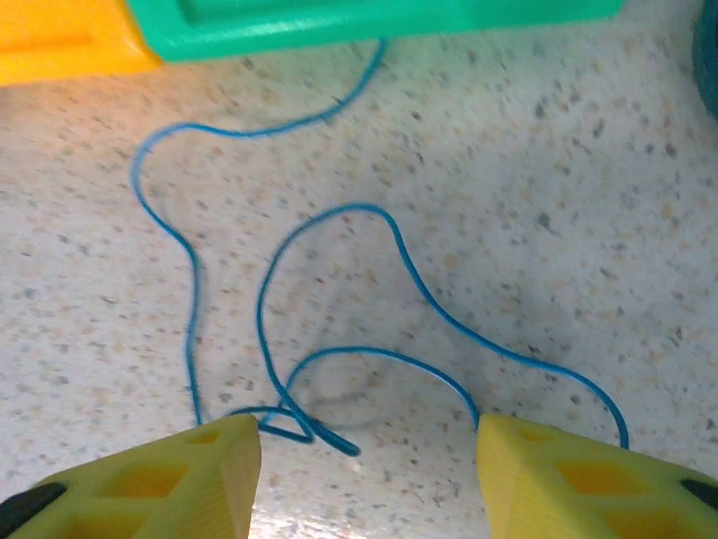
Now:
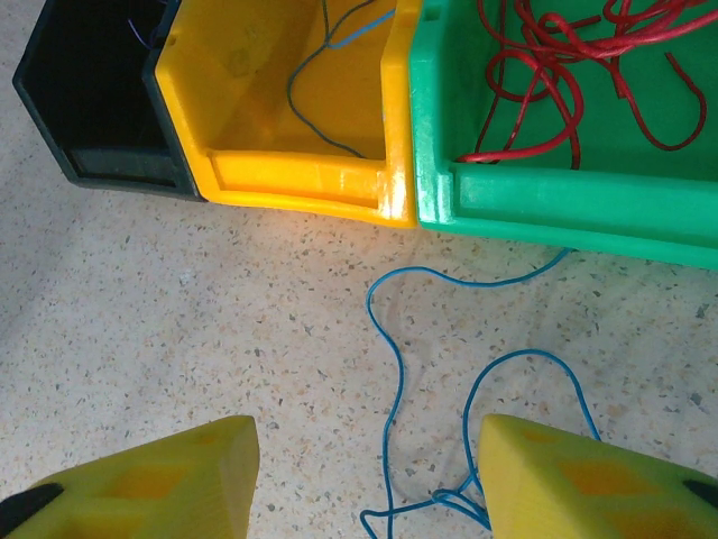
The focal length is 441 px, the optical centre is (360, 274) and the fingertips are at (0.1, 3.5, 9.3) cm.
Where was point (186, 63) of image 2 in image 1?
out of view
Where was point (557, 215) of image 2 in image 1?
out of view
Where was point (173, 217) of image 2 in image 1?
out of view
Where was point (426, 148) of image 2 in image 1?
out of view
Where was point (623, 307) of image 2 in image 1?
[449, 125]
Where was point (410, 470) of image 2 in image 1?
[225, 395]
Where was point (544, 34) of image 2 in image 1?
out of view
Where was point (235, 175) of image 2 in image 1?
out of view
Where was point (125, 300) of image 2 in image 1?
out of view
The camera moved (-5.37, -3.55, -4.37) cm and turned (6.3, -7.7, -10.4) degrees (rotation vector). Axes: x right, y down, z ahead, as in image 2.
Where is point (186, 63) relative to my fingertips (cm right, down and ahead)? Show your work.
In image 1: out of view, so can't triangulate
Estimated depth ≈ 20.0 cm
Right of the camera ≈ -8.0 cm
Down from the camera ≈ -9.7 cm
From the fingertips = (right, down, depth) - fingertips = (-8.0, -9.7, 20.0) - (0.1, 3.5, 9.3) = (-8.1, -13.2, 10.7) cm
Between the fingers? no
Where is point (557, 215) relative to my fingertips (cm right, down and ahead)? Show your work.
In image 1: out of view, so can't triangulate
Estimated depth ≈ 15.3 cm
Right of the camera = (x - centre x) · depth / focal length = (557 - 360) · 15.3 / 441 = 6.8 cm
Down from the camera = (y - centre y) · depth / focal length = (215 - 274) · 15.3 / 441 = -2.0 cm
From the fingertips = (right, down, depth) - fingertips = (6.8, -2.0, 15.3) - (0.1, 3.5, 9.3) = (6.7, -5.5, 6.0) cm
Between the fingers? no
